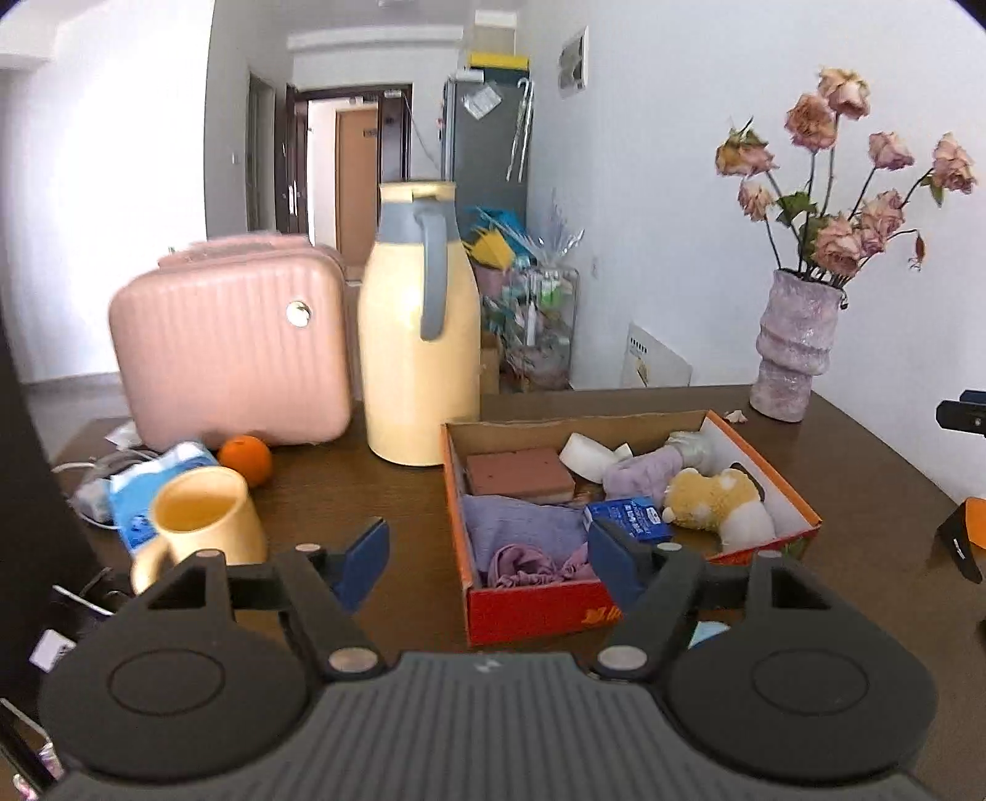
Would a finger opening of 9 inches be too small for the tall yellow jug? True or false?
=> false
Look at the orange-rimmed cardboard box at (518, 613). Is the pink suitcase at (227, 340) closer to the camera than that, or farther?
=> farther
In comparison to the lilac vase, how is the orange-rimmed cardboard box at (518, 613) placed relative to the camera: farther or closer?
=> closer
